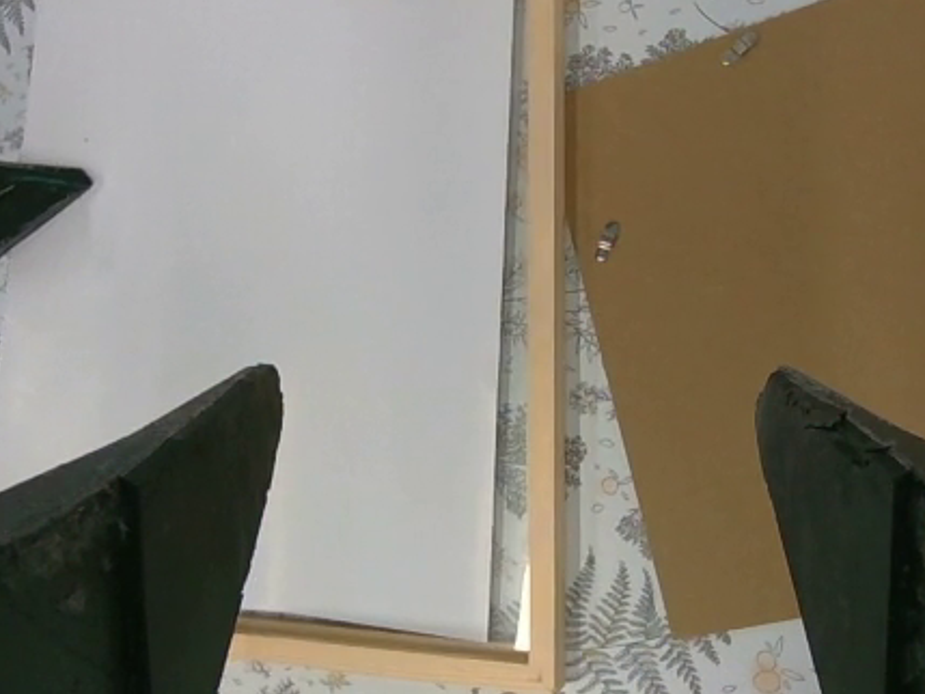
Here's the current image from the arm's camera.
Question: Moving the small metal clip near (609,236) the greatest distance sideways to touch a side border, which border, right or left, would it touch?
Answer: Left

Question: As a diptych made by cutting this image in two, which panel shows the small metal clip near (609,236), left or right?
Answer: Right

